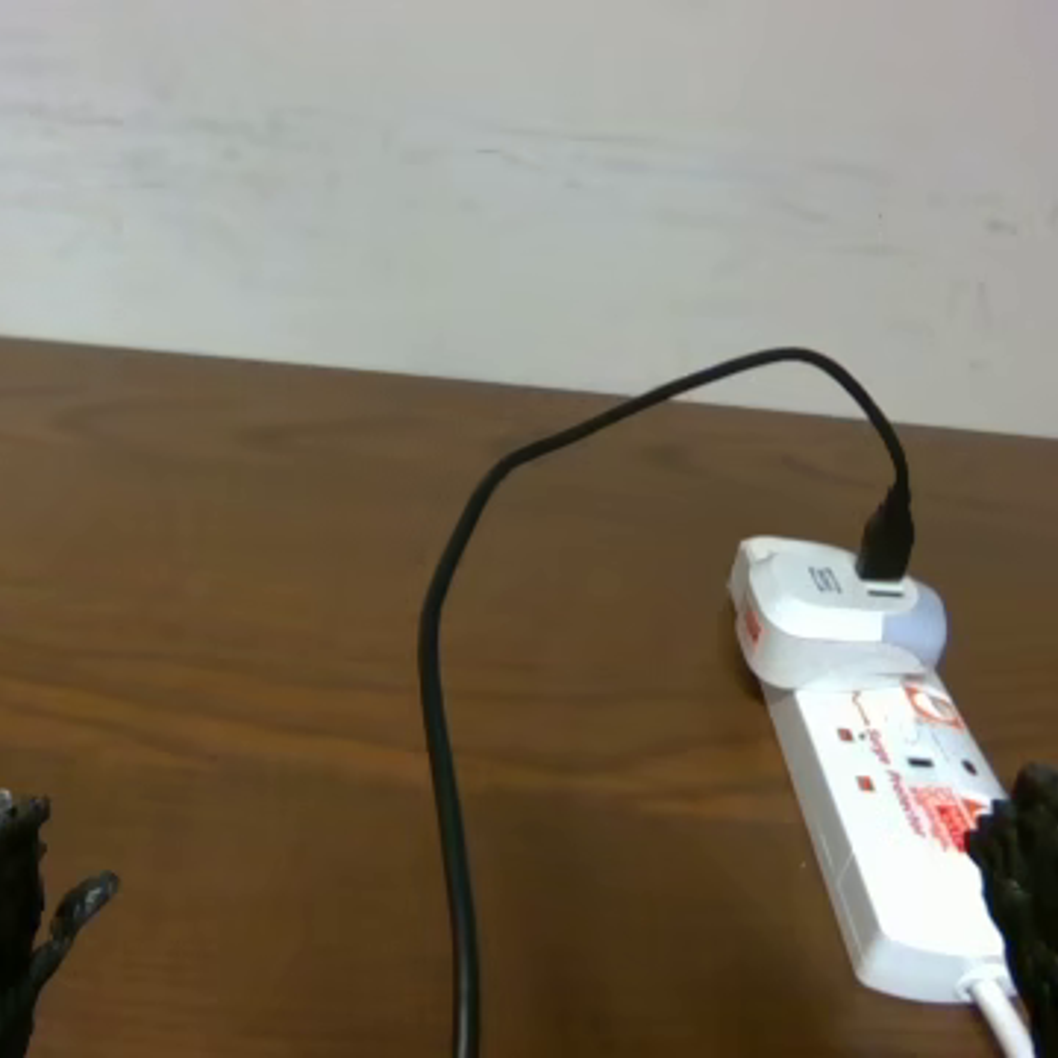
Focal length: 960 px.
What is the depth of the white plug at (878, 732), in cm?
31.9
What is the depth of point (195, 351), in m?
0.621
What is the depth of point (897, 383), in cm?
61.8
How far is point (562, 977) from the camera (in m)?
0.266
